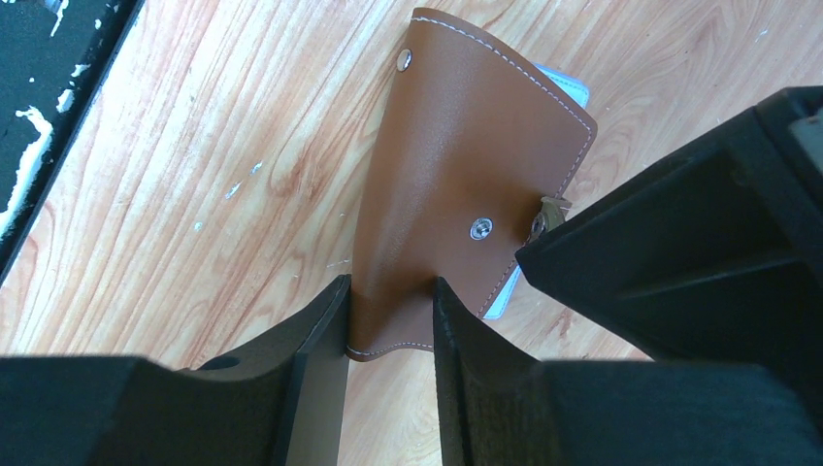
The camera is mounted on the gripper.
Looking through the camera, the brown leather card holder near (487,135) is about 12.9 cm away.
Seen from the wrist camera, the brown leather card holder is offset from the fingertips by 3.1 cm right.
